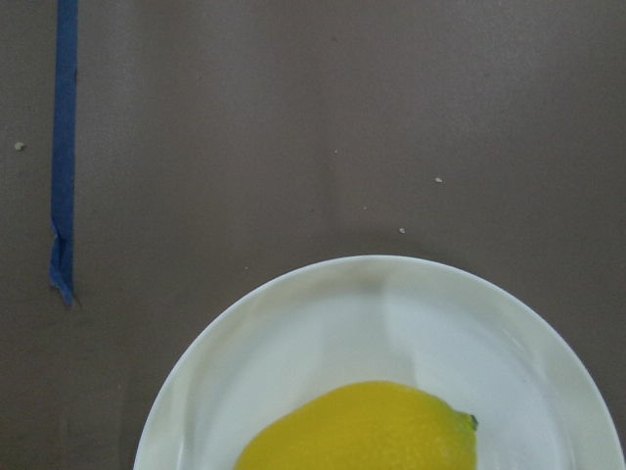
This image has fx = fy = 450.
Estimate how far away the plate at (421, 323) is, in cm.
17.1
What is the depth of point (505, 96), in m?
0.204
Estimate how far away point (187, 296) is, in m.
0.194
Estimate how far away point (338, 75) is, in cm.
20.4
